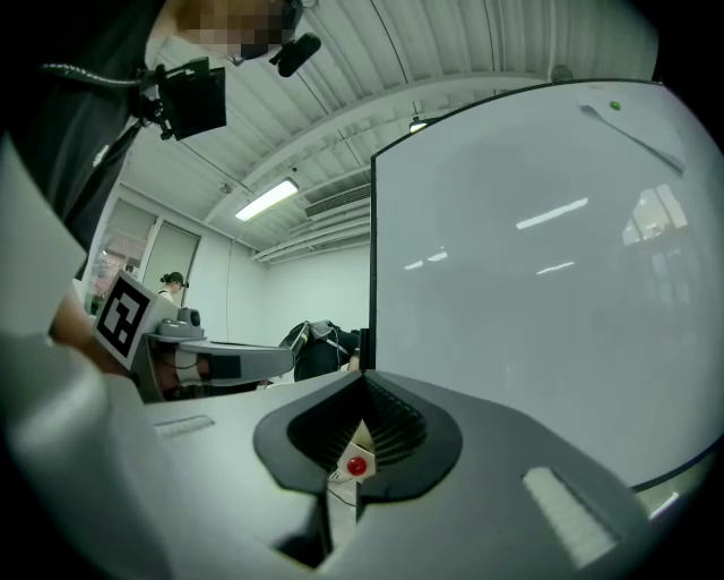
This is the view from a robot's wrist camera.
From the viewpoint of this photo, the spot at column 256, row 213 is 2.05 metres away.
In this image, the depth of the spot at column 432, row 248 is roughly 0.32 metres.
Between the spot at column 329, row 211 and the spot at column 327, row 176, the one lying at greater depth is the spot at column 329, row 211.
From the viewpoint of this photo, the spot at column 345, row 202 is 2.00 metres away.
